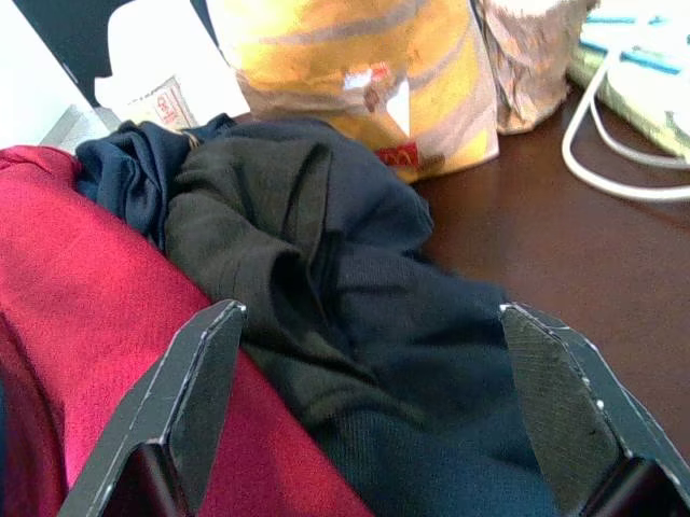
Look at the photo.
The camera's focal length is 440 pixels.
closer to viewer the spot at <662, 101> vs the spot at <191, 270> = the spot at <191, 270>
distance the spot at <18, 194> to the red garment at <85, 280> = 7.9 cm
3D dist the spot at <445, 163> to the spot at <416, 390> = 25.8 cm
